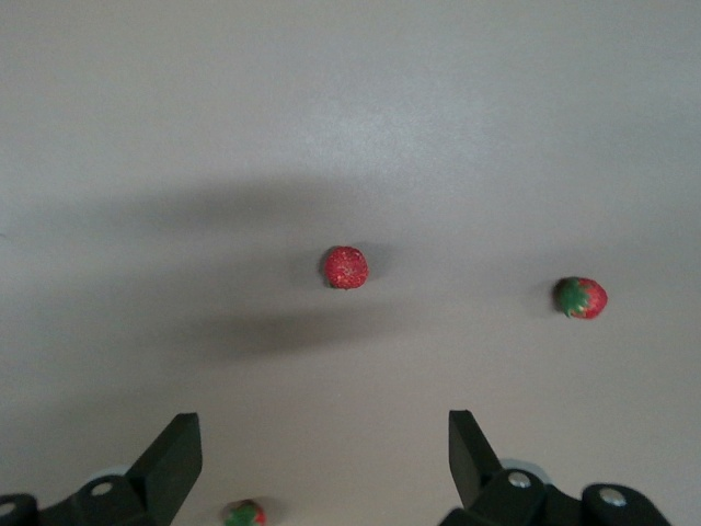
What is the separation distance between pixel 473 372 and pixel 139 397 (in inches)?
10.50

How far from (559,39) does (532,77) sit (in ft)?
0.101

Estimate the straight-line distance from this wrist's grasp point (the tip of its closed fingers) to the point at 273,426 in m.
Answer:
0.200

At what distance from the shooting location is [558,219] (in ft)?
1.073

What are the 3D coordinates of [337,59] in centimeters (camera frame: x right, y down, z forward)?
(-1.1, -14.2, 29.3)

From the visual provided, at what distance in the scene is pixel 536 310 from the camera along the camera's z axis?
0.342 m

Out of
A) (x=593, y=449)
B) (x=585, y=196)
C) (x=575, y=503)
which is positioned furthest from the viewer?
(x=593, y=449)

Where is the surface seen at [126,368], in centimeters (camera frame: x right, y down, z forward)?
(-17.4, 8.0, 32.4)

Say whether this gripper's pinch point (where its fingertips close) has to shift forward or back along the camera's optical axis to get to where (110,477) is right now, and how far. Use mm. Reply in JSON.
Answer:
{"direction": "back", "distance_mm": 54}

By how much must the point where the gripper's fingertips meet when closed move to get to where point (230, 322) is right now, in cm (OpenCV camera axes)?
(-8.3, -1.5, 16.1)

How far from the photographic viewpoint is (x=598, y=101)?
31.0 cm

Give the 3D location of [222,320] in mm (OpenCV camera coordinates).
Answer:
(-100, 43, 324)

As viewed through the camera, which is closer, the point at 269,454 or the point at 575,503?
the point at 575,503

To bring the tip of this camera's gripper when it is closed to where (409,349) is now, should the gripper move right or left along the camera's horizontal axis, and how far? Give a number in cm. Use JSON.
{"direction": "right", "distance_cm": 5.5}

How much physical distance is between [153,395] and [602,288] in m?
0.356

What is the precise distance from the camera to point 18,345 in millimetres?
314

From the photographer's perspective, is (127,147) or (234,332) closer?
(127,147)

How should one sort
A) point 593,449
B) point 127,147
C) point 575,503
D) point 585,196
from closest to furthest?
1. point 575,503
2. point 127,147
3. point 585,196
4. point 593,449

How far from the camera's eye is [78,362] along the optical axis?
1.048 ft

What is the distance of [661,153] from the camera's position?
322 mm

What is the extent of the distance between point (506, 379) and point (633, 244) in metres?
0.149

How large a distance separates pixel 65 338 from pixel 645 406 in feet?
1.574

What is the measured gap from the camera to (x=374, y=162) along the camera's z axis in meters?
0.308

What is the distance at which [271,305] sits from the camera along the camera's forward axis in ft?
1.064

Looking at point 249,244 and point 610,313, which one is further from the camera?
point 610,313

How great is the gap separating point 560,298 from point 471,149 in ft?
0.453

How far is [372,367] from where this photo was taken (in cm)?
34.0
